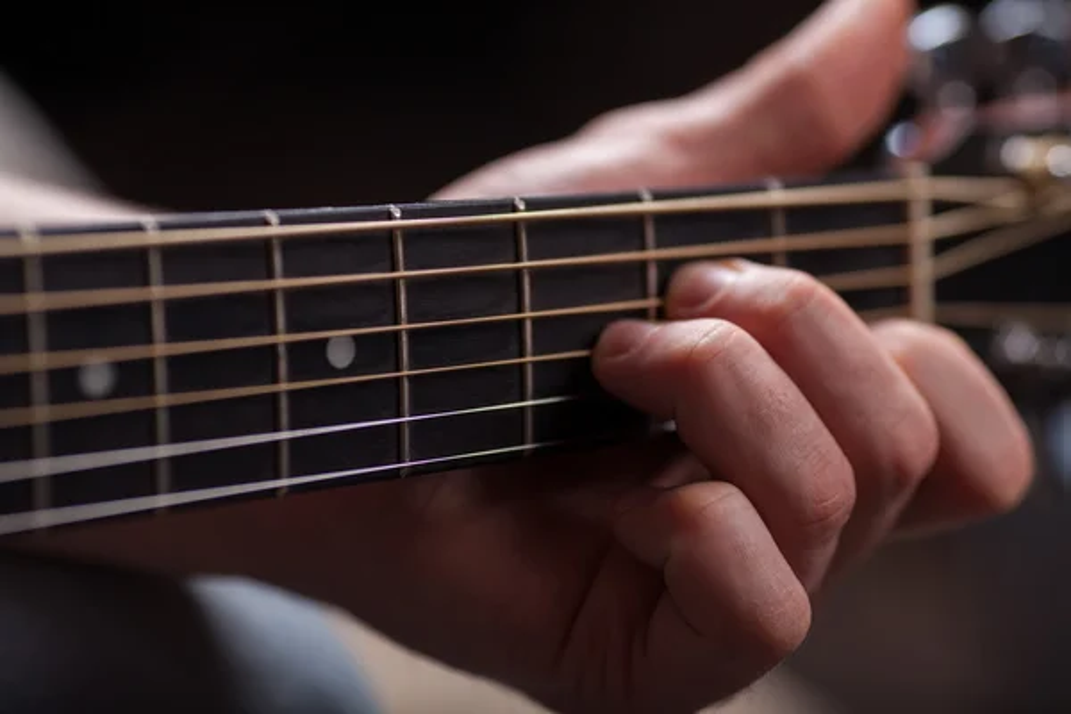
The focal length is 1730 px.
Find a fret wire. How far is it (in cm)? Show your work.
Position in the image: (36, 377)
Opposite edges: (33, 231), (40, 523)
Size in pixels = √((40 − 33)² + (523 − 231)²) = 292 px
True size ≈ 4.9 cm
Distance from the camera = focal length × true size / size in pixels = 1730 × 4.9 / 292 = 29.0 cm
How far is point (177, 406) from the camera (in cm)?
30.4
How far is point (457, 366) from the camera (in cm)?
33.5
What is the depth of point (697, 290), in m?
0.369
